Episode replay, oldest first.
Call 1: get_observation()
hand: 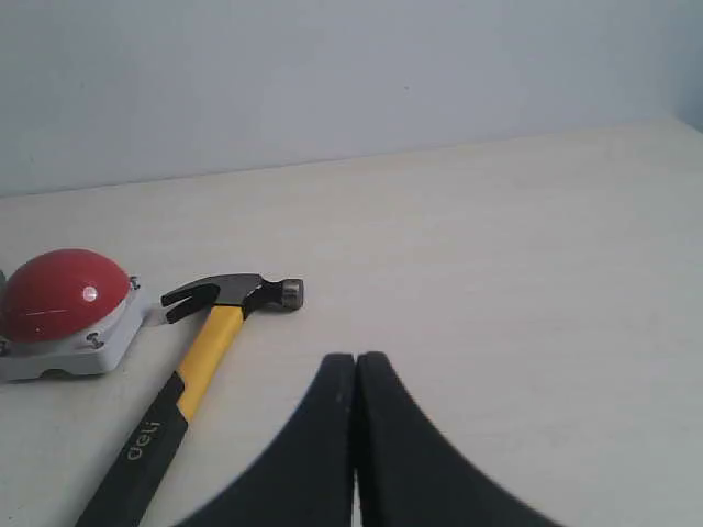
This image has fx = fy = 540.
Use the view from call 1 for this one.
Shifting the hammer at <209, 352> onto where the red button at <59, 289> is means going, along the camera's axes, 10.2 cm left, 4.2 cm up and 0.2 cm forward.
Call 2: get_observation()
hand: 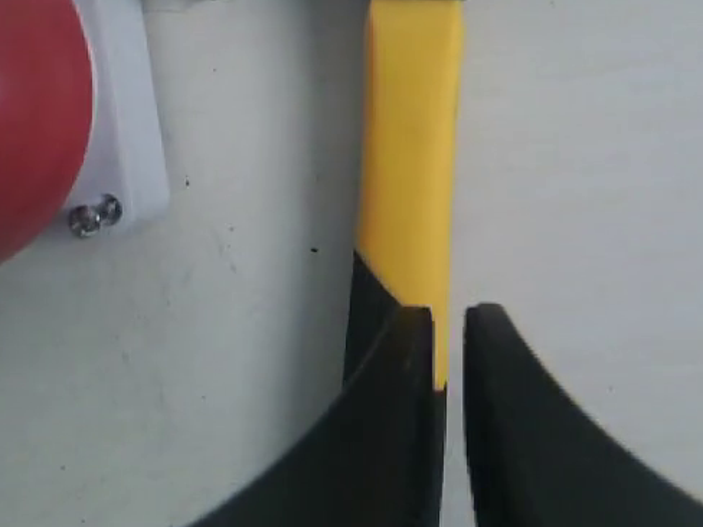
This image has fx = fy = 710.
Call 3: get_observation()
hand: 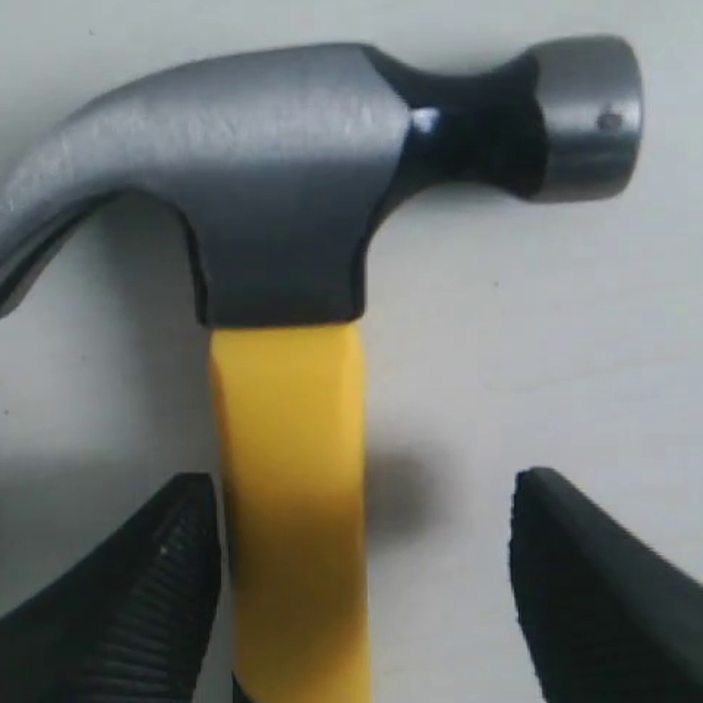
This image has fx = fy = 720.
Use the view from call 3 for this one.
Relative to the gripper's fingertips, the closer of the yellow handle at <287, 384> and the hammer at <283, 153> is the yellow handle.
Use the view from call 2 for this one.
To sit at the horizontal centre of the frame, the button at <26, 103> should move right.
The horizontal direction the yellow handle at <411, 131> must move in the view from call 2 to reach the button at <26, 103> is left.
